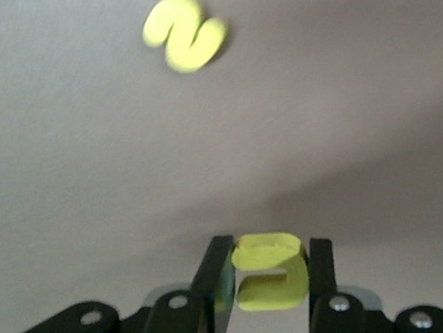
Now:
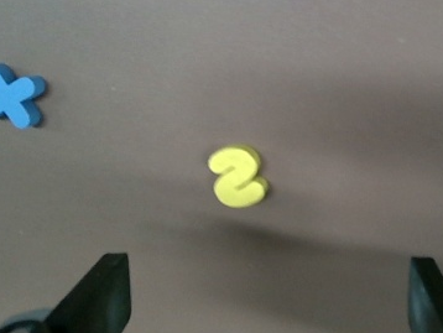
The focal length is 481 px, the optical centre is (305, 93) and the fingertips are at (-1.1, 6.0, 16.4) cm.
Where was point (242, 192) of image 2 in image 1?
[198, 43]
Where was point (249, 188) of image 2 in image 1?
[203, 35]
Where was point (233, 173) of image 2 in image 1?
[176, 30]
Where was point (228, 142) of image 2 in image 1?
[155, 0]
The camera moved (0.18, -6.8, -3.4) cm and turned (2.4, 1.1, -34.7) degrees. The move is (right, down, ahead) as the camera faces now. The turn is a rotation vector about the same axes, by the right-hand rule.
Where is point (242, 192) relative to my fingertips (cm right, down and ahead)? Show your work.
Same point in image 1: (198, 43)
Lens distortion: small
Corrected for the turn = (198, 43) rotated by (-2.4, -1.1, 34.7) degrees = (231, 7)
Parallax in y = 7 − 192 = -185 px
Pixels from centre = 7 − 93 = -86 px
Depth = (focal length × move down − pixels from centre × move ahead) ÷ parallax = (481 × (-6.8) − (-86) × (-3.4)) ÷ (-185) = (-3270.8 − 292.4) ÷ (-185) = -3563.2 ÷ (-185) = 19.3 cm
Right of the camera = (x − centre x) × depth ÷ focal length = (242 − 305) × 19.3 ÷ 481 = -2.5 cm
Down from the camera = (y − centre y) × depth ÷ focal length = (192 − 93) × 19.3 ÷ 481 = 4.0 cm
Offset = (right, down, depth) − fingertips = (-2.5, 4.0, 19.3) − (-1.1, 6.0, 16.4) = (-1.4, -2.0, 2.9) cm
Would the fingertips close on that exact spot? no
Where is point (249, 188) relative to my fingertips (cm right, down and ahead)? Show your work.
Same point in image 1: (203, 35)
Lens distortion: small
Corrected for the turn = (203, 35) rotated by (-2.4, -1.1, 34.7) degrees = (240, 4)
Parallax in y = 4 − 188 = -184 px
Pixels from centre = 4 − 93 = -89 px
Depth = (focal length × move down − pixels from centre × move ahead) ÷ parallax = (481 × (-6.8) − (-89) × (-3.4)) ÷ (-184) = (-3270.8 − 302.6) ÷ (-184) = -3573.4 ÷ (-184) = 19.4 cm
Right of the camera = (x − centre x) × depth ÷ focal length = (249 − 305) × 19.4 ÷ 481 = -2.3 cm
Down from the camera = (y − centre y) × depth ÷ focal length = (188 − 93) × 19.4 ÷ 481 = 3.8 cm
Offset = (right, down, depth) − fingertips = (-2.3, 3.8, 19.4) − (-1.1, 6.0, 16.4) = (-1.2, -2.2, 3.0) cm
Would the fingertips close on that exact spot? no
